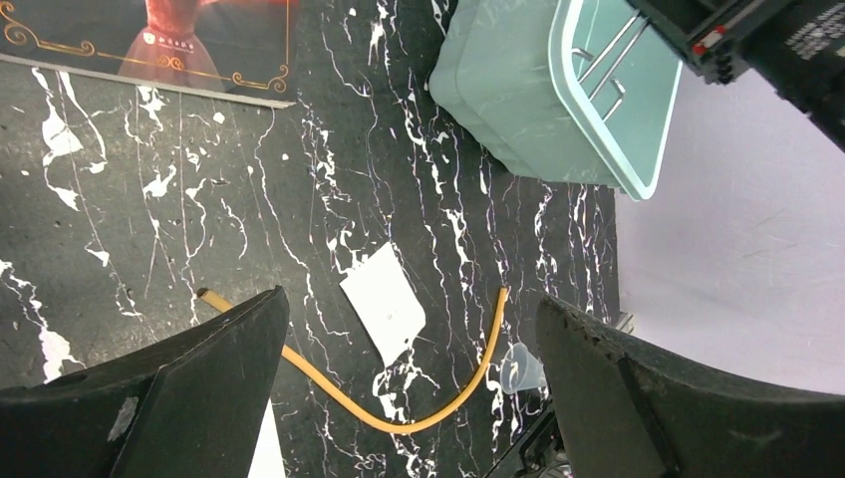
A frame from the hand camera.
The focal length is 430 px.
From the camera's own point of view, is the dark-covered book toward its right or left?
left

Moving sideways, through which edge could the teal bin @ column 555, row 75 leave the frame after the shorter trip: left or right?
right

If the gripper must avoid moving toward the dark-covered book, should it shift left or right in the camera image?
right

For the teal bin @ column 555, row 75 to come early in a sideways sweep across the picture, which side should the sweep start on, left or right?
right

